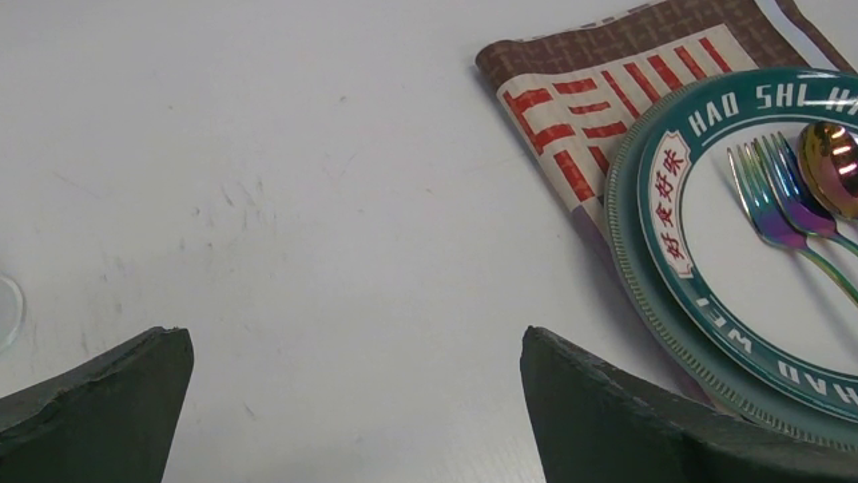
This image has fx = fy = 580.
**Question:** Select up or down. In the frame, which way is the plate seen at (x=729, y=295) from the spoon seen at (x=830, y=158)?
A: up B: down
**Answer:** B

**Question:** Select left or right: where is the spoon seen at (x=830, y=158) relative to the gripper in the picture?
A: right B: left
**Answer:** A

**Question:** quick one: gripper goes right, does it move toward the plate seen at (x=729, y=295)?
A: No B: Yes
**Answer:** B

